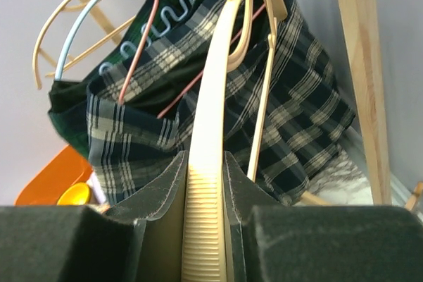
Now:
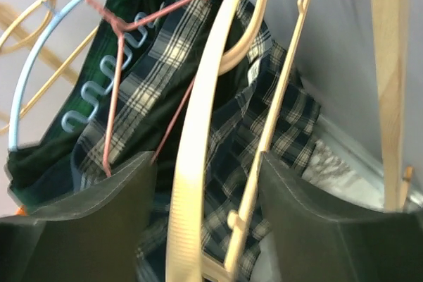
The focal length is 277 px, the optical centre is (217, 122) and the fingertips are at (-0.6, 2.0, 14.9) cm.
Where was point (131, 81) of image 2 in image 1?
[163, 42]
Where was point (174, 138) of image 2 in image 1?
[188, 99]
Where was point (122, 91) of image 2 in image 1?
[153, 48]
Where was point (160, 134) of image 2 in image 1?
[174, 90]
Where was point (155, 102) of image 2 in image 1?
[177, 63]
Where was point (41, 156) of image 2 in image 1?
[77, 90]
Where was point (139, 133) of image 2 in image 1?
[156, 85]
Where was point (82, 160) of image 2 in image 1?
[101, 90]
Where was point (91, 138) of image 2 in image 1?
[113, 75]
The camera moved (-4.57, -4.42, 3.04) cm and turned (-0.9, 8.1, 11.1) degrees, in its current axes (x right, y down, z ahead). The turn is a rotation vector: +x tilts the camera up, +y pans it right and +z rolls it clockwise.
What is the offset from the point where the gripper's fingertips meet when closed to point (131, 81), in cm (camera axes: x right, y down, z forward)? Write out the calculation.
In image 1: (163, 42)
Lens distortion: small
Corrected for the turn = (163, 42) rotated by (0.9, -8.1, -11.1) degrees = (105, 50)
Disparity in y = 50 − 81 = -31 px
Pixels from centre = 50 − 122 = -72 px
Depth = (focal length × move down − pixels from centre × move ahead) / disparity = (277 × (-4.42) − (-72) × 3.04) / (-31) = (-1224.34 − (-218.88)) / (-31) = -1005.46 / (-31) = 32.4 cm
Right of the camera = (x − centre x) × depth / focal length = (131 − 217) × 32.4 / 277 = -10.1 cm
Down from the camera = (y − centre y) × depth / focal length = (81 − 122) × 32.4 / 277 = -4.8 cm
From the fingertips = (right, down, depth) − fingertips = (-10.1, -4.8, 32.4) − (-0.6, 2.0, 14.9) = (-9.5, -6.8, 17.5) cm
Would closing now pinch that exact spot? no
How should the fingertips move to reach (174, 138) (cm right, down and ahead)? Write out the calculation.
In image 1: (188, 99)
Lens distortion: small
Corrected for the turn = (188, 99) rotated by (0.9, -8.1, -11.1) degrees = (143, 104)
Disparity in y = 104 − 138 = -34 px
Pixels from centre = 104 − 122 = -18 px
Depth = (focal length × move down − pixels from centre × move ahead) / disparity = (277 × (-4.42) − (-18) × 3.04) / (-34) = (-1224.34 − (-54.72)) / (-34) = -1169.62 / (-34) = 34.4 cm
Right of the camera = (x − centre x) × depth / focal length = (174 − 217) × 34.4 / 277 = -5.3 cm
Down from the camera = (y − centre y) × depth / focal length = (138 − 122) × 34.4 / 277 = 2.0 cm
From the fingertips = (right, down, depth) − fingertips = (-5.3, 2.0, 34.4) − (-0.6, 2.0, 14.9) = (-4.7, 0.0, 19.5) cm
Would closing now pinch that exact spot? no
